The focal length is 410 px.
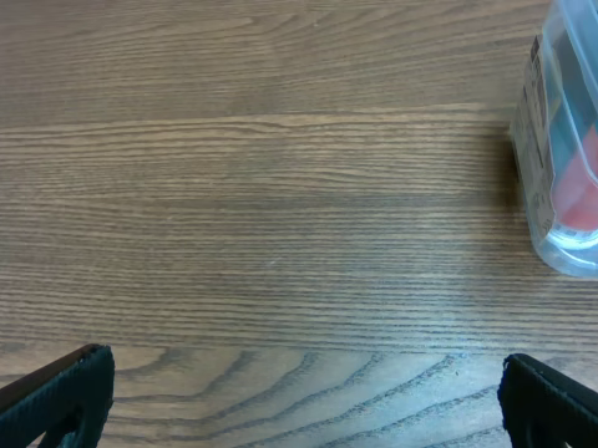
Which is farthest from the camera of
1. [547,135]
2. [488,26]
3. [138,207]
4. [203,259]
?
[488,26]

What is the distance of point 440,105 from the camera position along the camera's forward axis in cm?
26.7

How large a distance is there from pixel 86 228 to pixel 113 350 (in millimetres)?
82

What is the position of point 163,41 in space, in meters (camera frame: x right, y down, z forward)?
(-0.114, -0.154, 0.341)

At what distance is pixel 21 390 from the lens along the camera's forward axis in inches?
2.74

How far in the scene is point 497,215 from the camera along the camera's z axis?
21.7 centimetres

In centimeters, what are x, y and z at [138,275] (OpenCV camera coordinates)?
(-8.7, 2.8, 22.2)

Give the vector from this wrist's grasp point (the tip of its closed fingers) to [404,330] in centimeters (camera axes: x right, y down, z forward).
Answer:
(4.9, 1.6, 9.5)

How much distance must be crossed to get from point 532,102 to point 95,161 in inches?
10.44

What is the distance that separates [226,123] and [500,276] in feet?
0.640

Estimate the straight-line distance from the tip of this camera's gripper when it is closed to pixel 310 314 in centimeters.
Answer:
10.5

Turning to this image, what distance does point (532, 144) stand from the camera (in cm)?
20.0

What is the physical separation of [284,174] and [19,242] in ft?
0.540

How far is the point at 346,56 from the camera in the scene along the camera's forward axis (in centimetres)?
30.4

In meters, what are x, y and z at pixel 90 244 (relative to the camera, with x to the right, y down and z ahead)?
(-0.122, 0.012, 0.237)

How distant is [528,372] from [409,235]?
0.450 ft

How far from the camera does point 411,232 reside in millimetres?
218

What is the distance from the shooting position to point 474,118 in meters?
0.257

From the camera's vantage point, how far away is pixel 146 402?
7.31 inches

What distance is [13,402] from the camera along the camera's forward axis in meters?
0.066

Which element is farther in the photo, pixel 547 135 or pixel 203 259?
pixel 203 259

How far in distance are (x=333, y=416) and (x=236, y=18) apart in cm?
32.2

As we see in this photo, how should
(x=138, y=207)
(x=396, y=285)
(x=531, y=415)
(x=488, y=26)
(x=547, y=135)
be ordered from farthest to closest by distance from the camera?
(x=488, y=26) → (x=138, y=207) → (x=396, y=285) → (x=547, y=135) → (x=531, y=415)

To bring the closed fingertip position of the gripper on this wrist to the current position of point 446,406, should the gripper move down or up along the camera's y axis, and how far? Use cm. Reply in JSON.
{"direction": "down", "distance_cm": 4.4}

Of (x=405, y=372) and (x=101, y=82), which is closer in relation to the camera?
(x=405, y=372)

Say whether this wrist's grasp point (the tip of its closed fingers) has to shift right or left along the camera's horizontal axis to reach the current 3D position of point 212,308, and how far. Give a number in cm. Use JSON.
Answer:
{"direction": "left", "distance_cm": 4.5}
